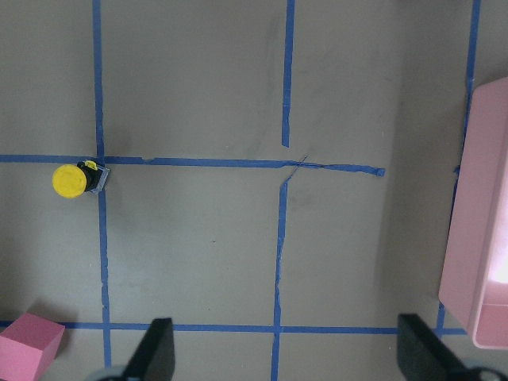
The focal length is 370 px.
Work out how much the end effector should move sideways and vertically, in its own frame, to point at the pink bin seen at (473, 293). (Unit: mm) 242 mm to the right, 90 mm down
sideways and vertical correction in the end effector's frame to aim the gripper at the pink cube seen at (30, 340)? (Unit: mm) 300 mm to the left, 162 mm down
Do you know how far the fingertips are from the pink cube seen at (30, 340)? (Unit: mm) approx. 445 mm
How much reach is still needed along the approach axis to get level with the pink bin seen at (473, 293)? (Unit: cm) approx. 26.6 cm
